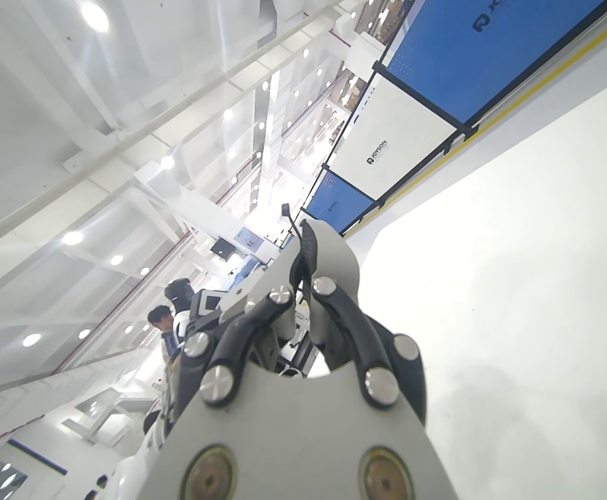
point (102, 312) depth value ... 6.45 meters
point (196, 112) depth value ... 6.04 meters
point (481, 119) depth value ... 1.89 meters
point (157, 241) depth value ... 7.14 meters
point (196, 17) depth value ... 5.36 meters
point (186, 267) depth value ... 7.91 meters
